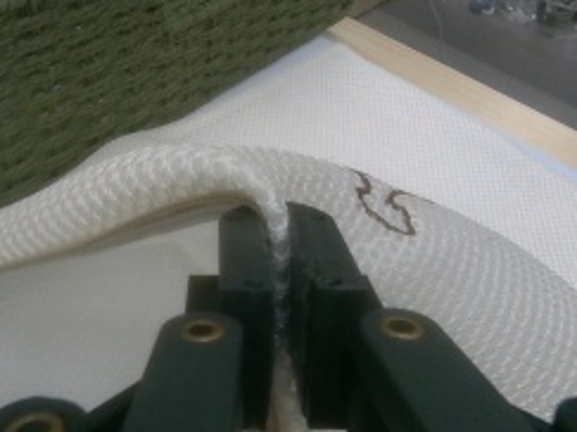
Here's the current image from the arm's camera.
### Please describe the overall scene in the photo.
A dark two-fingered gripper is pinching a fold of white, textured material above a pale surface. A green item with a woven look occupies the upper left, and a light wooden edge runs along the upper right. Beyond that edge lies a grey area with some indistinct items.

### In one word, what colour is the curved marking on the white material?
Brown

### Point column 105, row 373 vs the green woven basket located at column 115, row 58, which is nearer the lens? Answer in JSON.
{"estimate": "point column 105, row 373"}

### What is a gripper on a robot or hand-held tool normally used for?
It is normally used for grasping and holding objects so that they can be moved.

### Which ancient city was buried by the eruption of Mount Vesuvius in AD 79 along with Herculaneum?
Pompeii

